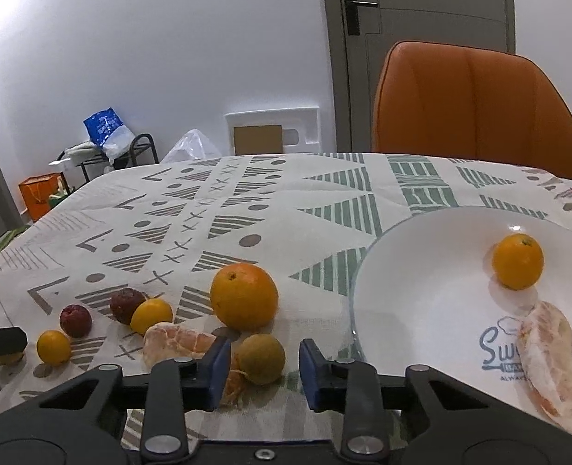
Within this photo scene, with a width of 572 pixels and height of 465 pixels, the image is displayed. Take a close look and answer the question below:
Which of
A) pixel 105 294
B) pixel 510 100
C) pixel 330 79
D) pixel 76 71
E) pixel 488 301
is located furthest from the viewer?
pixel 76 71

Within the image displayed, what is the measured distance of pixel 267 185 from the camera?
0.377 meters

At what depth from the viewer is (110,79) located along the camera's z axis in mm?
1621

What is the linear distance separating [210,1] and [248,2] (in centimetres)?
18.5

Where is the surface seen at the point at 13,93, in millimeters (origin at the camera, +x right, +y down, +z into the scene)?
(-1863, -1030, 1709)

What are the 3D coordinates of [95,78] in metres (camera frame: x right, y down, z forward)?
(-1.069, -0.911, 1.624)

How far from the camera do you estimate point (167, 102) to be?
1667mm

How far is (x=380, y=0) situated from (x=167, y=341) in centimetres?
158.6

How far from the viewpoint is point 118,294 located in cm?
21.5

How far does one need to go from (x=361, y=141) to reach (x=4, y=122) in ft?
8.131

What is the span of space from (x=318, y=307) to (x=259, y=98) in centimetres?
154.5

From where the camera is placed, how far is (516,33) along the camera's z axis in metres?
1.115

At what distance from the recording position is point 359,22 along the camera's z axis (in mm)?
1307

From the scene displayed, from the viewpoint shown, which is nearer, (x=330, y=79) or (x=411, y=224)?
(x=411, y=224)

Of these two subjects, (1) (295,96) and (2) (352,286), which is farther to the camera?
(1) (295,96)

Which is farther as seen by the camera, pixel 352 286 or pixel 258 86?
pixel 258 86

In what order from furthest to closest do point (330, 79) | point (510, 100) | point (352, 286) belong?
point (330, 79) > point (510, 100) > point (352, 286)

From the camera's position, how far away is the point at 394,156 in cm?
42.4

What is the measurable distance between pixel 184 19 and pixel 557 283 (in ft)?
5.796

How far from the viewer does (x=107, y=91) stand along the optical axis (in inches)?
65.41

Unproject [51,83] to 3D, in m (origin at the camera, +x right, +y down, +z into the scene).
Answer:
(-1.438, -0.980, 1.654)

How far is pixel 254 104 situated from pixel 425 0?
968 millimetres

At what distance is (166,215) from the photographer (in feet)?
1.131
